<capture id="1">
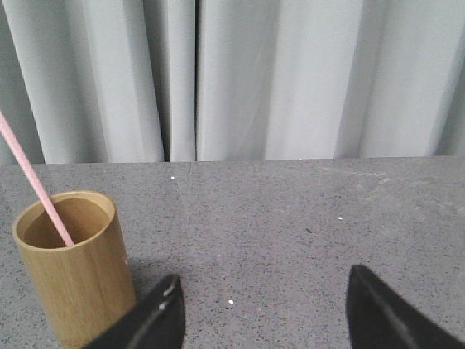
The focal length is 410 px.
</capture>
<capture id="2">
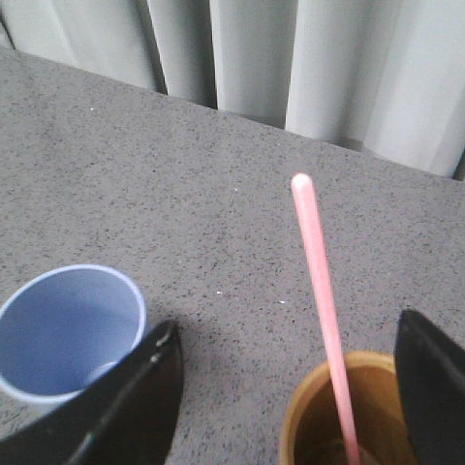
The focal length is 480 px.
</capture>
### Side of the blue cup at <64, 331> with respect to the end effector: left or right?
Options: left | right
left

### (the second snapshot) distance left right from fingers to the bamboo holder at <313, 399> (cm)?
0.9cm right

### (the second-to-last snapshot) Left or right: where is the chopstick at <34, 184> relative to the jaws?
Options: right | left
left

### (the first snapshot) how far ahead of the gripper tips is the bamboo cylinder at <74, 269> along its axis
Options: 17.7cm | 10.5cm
17.7cm

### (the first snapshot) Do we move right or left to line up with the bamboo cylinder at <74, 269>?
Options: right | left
left

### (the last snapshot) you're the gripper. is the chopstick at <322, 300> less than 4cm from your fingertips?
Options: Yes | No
No

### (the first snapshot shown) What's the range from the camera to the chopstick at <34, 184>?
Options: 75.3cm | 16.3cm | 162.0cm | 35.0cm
35.0cm

